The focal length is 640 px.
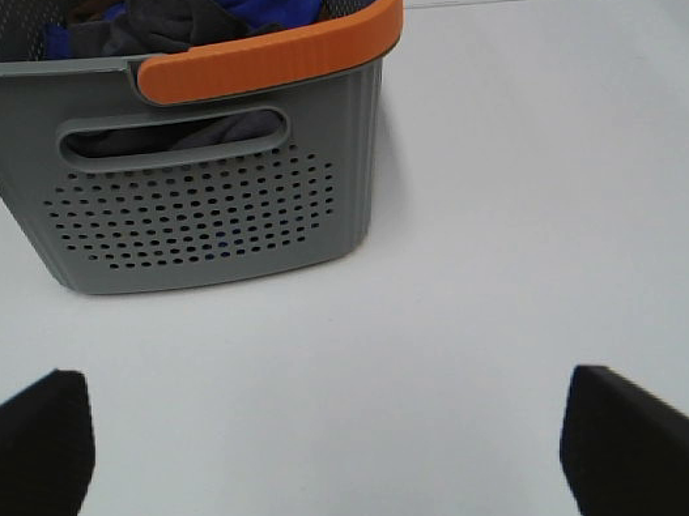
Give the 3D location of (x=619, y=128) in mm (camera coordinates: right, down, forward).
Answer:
(235, -111, 561)

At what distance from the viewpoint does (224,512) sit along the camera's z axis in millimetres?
355

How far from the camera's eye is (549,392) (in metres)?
0.400

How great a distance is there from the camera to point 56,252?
40.6 cm

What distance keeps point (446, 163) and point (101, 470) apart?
34.3cm

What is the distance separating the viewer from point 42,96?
1.012ft

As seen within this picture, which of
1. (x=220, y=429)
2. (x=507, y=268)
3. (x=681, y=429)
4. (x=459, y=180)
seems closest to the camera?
(x=681, y=429)

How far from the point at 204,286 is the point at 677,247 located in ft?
1.114

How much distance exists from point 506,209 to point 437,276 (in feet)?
0.289

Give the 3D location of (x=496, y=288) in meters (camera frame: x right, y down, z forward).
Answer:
(0.105, 0.021, 0.452)

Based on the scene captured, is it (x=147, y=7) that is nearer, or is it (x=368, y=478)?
(x=368, y=478)

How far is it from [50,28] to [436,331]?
15.75 inches

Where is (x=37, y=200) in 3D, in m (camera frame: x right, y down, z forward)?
(-0.177, -0.033, 0.368)

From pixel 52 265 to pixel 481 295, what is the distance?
0.288 m

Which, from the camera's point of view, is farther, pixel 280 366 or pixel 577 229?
pixel 577 229

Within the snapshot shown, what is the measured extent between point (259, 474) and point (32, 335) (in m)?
0.188

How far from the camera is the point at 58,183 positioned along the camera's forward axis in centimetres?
35.7

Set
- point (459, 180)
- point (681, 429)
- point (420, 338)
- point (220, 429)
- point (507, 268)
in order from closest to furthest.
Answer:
1. point (681, 429)
2. point (220, 429)
3. point (420, 338)
4. point (507, 268)
5. point (459, 180)

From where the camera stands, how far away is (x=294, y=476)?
1.206 feet

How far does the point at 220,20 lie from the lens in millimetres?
454

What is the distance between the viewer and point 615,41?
2.128ft

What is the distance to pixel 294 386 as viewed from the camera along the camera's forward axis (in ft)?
1.326
